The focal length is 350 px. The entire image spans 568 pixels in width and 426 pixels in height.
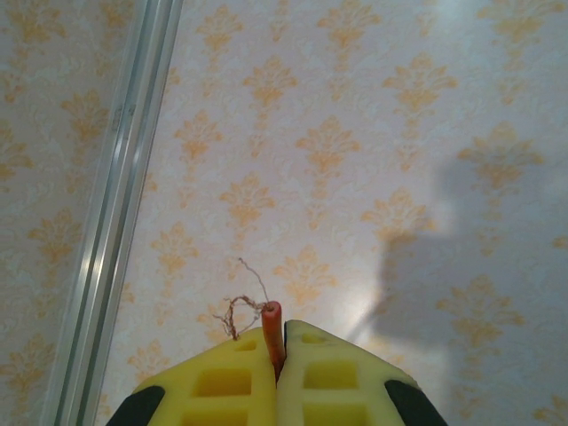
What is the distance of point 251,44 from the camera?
1.210 feet

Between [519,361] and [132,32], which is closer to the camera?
[519,361]

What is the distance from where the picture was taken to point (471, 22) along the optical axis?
29.7 cm

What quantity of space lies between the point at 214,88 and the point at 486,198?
28.5 cm

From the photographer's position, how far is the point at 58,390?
13.76 inches

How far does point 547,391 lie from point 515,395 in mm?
20

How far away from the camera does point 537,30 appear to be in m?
0.279

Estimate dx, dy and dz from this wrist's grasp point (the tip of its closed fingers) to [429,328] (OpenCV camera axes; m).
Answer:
(0.118, 0.057, 0.184)

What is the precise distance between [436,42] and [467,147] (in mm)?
100

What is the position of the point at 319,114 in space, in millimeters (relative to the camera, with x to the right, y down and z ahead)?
(38, -95, 334)

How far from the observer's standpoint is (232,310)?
1.085 ft

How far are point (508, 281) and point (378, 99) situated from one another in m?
0.184

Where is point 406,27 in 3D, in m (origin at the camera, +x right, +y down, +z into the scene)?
(0.115, -0.170, 0.316)

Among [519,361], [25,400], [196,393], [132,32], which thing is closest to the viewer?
[196,393]

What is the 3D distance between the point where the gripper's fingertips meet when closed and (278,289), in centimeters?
23.3

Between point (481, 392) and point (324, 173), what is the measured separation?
214mm

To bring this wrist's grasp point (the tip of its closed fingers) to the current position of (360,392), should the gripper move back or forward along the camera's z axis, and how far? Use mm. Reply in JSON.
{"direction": "back", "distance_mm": 33}

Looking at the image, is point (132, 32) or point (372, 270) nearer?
point (372, 270)

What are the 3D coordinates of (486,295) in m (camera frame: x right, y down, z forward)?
(0.160, 0.063, 0.267)

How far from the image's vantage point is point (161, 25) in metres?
0.388

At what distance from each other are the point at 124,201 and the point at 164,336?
0.489 ft

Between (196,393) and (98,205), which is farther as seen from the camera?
(98,205)

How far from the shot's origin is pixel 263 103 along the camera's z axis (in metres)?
0.355

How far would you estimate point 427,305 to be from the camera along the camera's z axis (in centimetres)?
28.0

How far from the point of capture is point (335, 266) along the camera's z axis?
1.014 ft

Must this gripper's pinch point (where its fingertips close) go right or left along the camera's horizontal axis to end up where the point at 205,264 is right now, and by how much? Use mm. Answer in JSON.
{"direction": "left", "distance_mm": 76}

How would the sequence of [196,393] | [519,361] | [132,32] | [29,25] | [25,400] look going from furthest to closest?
[132,32] > [25,400] > [29,25] > [519,361] > [196,393]
